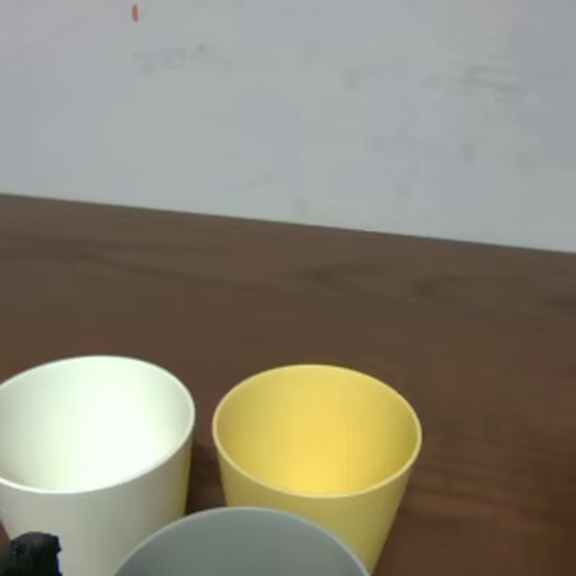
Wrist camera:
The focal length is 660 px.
### How wide does the hand have to open to take the yellow cup?
7.8 centimeters

